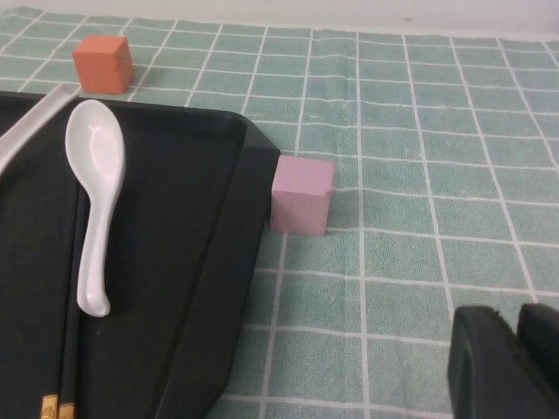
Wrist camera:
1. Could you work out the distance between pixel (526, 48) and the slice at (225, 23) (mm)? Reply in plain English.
I can't see the slice here.
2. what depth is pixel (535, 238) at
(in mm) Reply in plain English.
About 323 mm from the camera.
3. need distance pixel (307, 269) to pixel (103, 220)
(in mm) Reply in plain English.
My estimate is 118 mm.
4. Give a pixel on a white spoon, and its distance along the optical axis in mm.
(94, 191), 317 mm
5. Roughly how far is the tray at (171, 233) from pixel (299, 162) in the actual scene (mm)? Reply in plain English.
Best guess: 89 mm.
